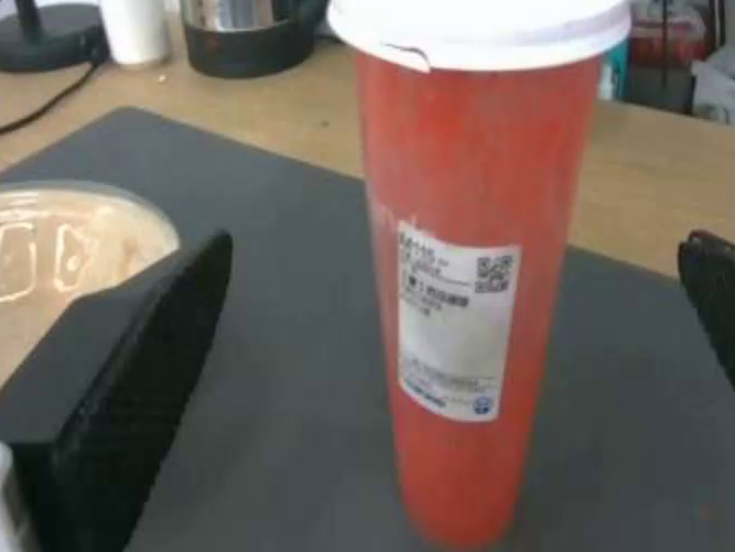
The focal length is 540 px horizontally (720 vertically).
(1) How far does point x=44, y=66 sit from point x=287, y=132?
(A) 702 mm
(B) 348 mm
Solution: B
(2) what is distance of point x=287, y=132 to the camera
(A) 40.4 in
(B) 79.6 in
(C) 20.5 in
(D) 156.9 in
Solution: C
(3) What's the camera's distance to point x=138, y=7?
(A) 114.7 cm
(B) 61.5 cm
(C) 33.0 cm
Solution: B
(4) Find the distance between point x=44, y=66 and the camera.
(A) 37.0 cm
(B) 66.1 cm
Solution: B
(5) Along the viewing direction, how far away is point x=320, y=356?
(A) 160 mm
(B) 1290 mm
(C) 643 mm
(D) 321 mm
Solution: D
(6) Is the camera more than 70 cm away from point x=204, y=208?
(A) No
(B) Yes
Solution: A
